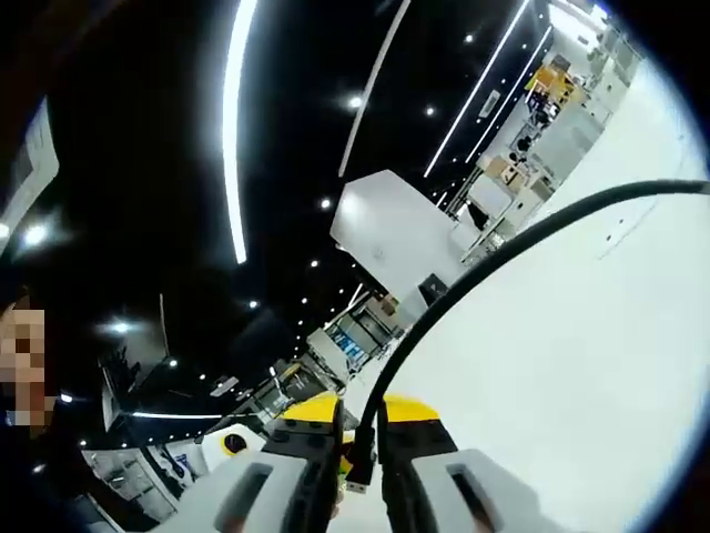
distance camera to pixel (358, 255) - 3.45 meters.
pixel (335, 217) z-depth - 3.35 meters.
pixel (273, 102) range from camera - 1.65 meters.
pixel (469, 414)/pixel (385, 228) farther from lens - Pixel (385, 228).
